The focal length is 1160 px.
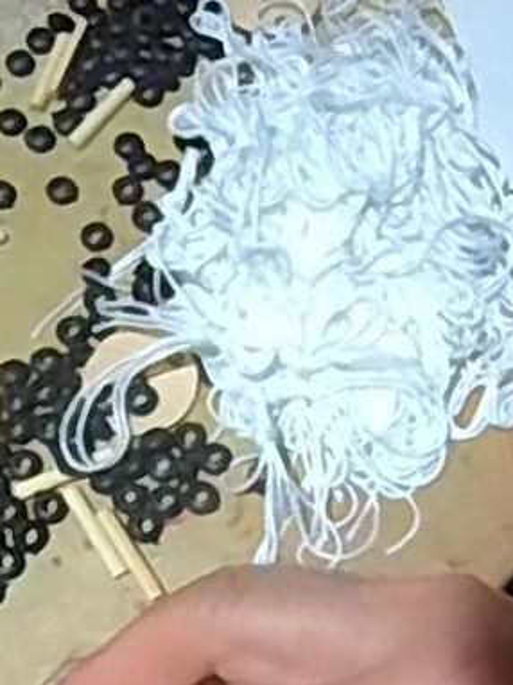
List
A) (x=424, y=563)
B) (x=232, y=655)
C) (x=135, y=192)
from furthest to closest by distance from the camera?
(x=135, y=192) > (x=424, y=563) > (x=232, y=655)

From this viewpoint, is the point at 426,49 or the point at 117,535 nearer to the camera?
the point at 117,535

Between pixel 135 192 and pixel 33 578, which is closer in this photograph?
pixel 33 578

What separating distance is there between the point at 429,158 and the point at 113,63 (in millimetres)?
117

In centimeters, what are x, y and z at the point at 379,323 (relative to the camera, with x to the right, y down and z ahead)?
(3.6, -0.6, 34.1)

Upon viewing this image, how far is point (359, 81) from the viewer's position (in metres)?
0.374

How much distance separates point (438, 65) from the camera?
0.383 m

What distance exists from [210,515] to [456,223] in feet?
0.377

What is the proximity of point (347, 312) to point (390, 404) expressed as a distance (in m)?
0.030

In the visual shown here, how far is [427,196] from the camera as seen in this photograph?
35.5 cm

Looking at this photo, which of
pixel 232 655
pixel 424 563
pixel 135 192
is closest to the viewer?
pixel 232 655

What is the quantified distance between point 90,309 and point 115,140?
0.062m

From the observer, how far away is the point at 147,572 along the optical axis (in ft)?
1.090

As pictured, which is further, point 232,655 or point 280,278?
point 280,278

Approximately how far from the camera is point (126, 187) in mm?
383

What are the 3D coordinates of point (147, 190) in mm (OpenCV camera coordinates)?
(-36, -50, 384)

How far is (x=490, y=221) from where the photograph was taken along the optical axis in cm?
35.7

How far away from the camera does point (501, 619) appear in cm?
21.9

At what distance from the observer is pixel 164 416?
13.76 inches

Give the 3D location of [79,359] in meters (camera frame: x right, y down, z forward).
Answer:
(-0.055, 0.005, 0.358)

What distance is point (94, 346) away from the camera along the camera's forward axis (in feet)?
1.178

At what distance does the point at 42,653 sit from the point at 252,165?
0.154 meters

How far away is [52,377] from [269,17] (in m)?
0.144
